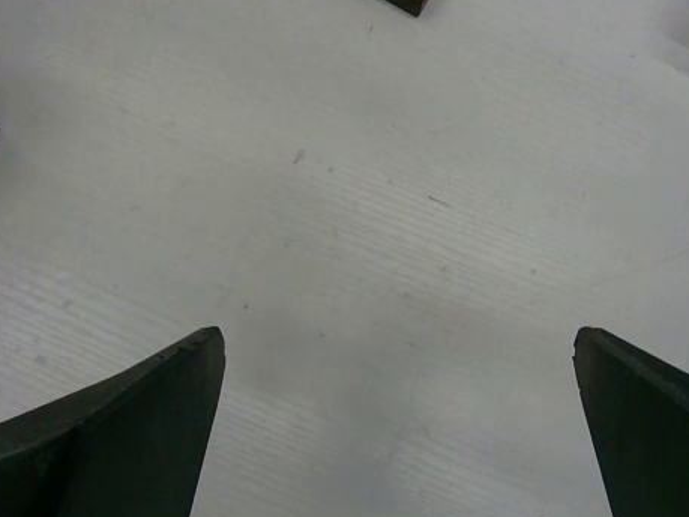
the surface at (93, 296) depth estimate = 9.9 inches
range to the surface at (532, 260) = 9.9 inches
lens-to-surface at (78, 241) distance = 10.0 inches
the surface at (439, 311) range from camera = 9.8 inches
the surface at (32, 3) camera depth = 10.1 inches
